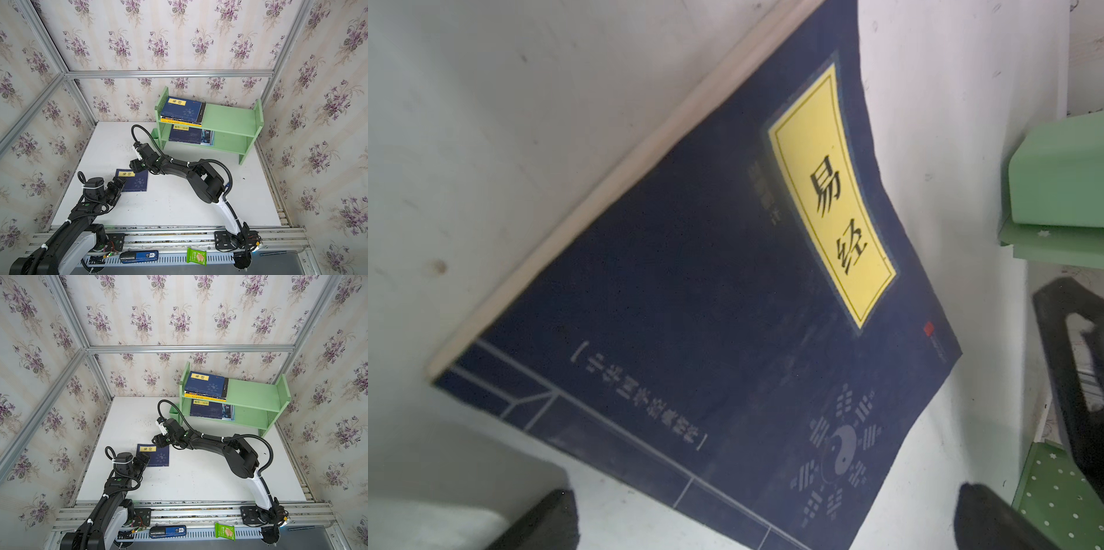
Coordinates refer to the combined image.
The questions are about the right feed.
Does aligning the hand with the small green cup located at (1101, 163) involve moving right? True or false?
True
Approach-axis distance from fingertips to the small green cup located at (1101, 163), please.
That'd be 19.9 centimetres.
